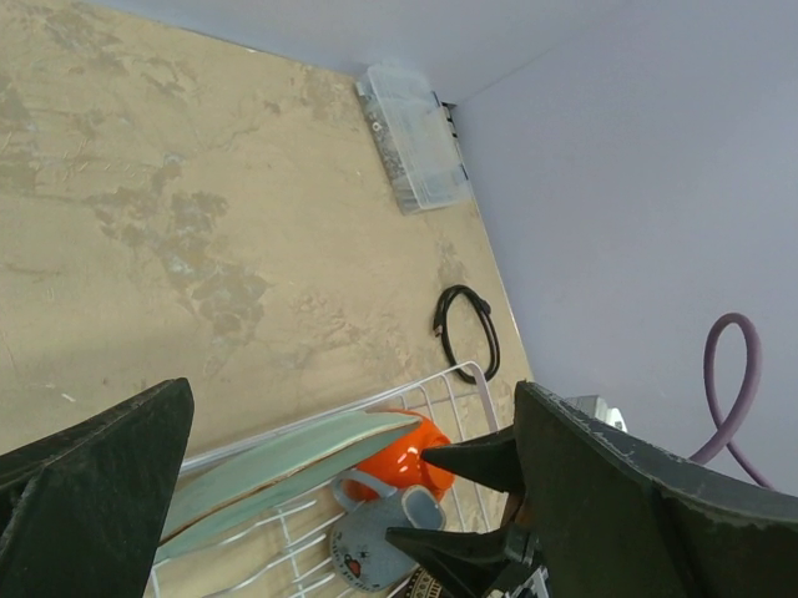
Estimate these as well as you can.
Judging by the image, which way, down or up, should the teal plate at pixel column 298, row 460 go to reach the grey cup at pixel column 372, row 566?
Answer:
Down
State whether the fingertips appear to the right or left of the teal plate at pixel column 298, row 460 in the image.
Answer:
Right
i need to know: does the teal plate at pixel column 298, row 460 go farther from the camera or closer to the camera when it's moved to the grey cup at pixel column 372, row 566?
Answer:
Farther
